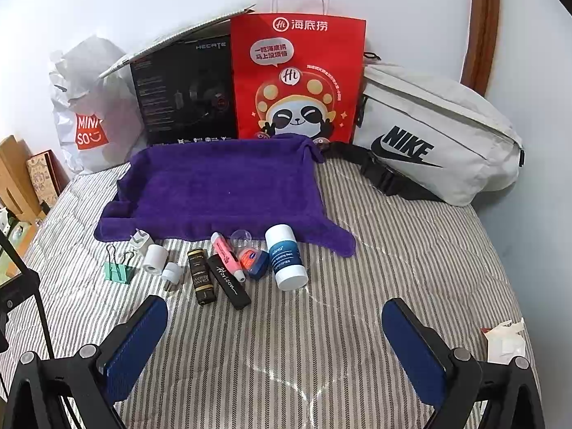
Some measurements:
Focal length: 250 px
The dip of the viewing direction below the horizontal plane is 45 deg.
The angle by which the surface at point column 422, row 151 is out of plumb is 7 deg.
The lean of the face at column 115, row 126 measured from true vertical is 13 deg.
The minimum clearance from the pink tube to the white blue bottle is 0.03 metres.
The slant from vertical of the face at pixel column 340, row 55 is 3 deg.
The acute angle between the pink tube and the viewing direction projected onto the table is 34 deg.
